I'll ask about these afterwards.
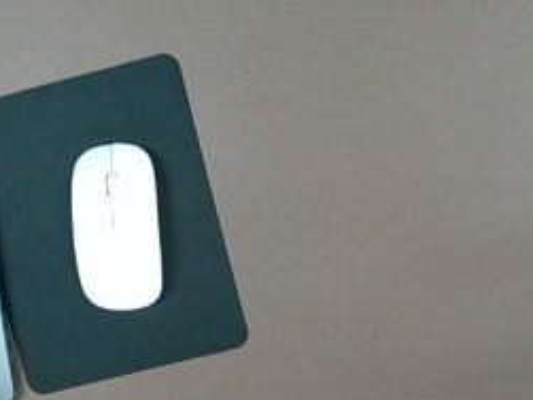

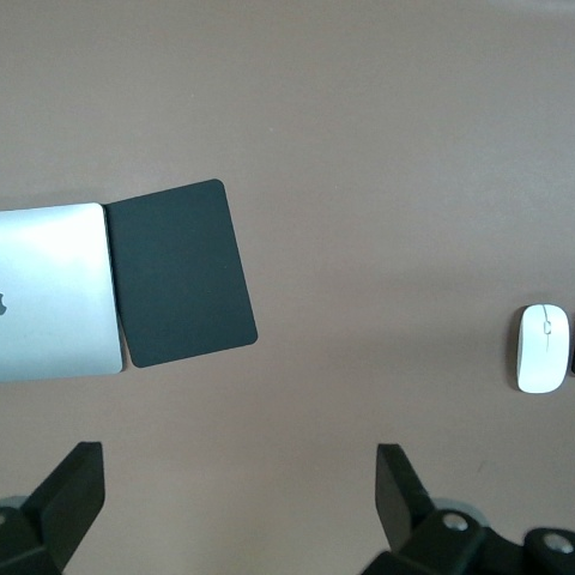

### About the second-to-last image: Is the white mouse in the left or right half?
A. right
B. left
B

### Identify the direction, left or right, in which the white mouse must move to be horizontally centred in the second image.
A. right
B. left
B

